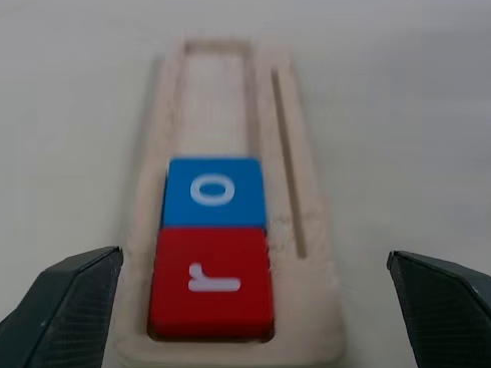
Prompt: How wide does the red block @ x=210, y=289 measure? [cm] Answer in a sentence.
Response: The physical width of the red block @ x=210, y=289 comes out to 3.1 cm.

